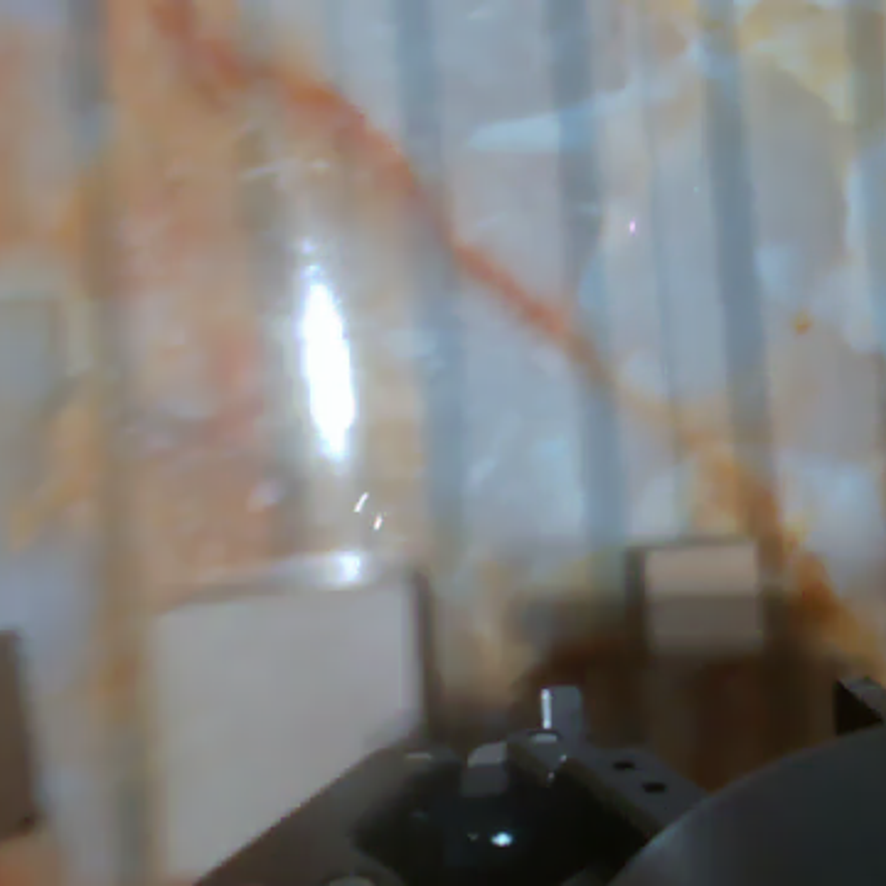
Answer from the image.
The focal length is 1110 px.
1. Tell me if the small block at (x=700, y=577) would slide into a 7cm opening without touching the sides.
Yes.
